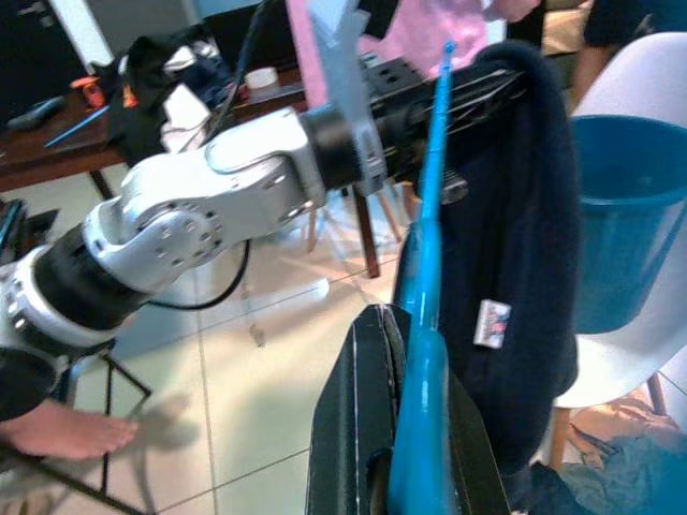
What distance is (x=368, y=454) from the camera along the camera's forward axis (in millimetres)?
64

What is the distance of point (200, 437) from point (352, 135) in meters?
0.976

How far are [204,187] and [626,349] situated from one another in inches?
28.66

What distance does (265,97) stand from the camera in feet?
3.219

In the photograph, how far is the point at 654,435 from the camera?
0.880m

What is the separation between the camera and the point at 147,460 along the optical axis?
98.0 centimetres

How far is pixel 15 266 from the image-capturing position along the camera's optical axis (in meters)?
0.246

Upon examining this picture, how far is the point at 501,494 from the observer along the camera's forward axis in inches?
2.49

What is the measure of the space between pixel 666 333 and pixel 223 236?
75.7 centimetres

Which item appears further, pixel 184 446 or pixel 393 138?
pixel 184 446

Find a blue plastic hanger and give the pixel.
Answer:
[421,323]

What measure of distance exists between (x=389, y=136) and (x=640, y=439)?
97.5 cm

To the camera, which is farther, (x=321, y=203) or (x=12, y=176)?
(x=12, y=176)

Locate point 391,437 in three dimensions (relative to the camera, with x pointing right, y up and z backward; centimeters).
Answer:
(0.7, -2.8, -6.5)

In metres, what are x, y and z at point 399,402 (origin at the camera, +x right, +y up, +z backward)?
(0.009, -0.024, -0.071)

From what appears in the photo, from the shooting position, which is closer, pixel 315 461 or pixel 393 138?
pixel 315 461

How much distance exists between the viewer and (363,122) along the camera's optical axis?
0.220 m

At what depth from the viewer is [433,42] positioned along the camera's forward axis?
74.8 centimetres
